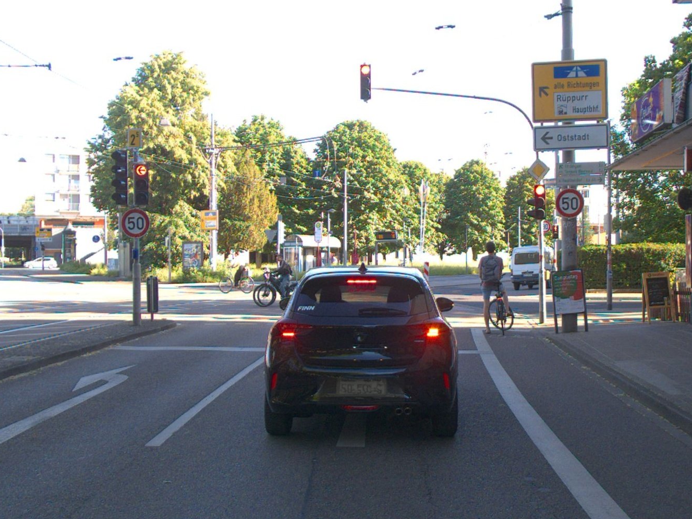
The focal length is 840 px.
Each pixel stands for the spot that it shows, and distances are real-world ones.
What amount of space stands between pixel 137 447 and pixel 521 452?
3.11 metres

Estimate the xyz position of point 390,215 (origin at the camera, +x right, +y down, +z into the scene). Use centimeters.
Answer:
(414, -394, 7816)

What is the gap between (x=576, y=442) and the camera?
278 inches

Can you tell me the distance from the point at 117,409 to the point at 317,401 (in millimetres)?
2811

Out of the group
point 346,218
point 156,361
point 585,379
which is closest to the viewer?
point 585,379

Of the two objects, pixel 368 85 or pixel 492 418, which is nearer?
pixel 492 418

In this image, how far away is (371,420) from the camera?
7151 mm

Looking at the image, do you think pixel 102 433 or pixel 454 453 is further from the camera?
pixel 102 433

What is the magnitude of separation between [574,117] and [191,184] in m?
45.3

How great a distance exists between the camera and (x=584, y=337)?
15024mm

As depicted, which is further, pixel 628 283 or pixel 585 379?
pixel 628 283

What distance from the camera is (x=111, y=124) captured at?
58658 mm

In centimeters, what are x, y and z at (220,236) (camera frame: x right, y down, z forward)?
(-981, -172, 6656)

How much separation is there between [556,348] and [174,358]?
21.2 ft

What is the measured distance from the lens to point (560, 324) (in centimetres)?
1973

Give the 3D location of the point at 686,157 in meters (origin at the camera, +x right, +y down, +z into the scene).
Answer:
(5.56, -1.58, 13.45)

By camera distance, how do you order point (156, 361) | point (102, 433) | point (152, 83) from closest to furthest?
point (102, 433)
point (156, 361)
point (152, 83)

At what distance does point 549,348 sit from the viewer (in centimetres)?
1465

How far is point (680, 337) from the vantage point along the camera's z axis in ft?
46.5

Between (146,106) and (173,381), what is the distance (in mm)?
49418

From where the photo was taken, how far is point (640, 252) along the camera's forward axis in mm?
35917

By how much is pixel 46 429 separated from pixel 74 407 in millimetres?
1160

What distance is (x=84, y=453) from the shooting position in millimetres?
6744
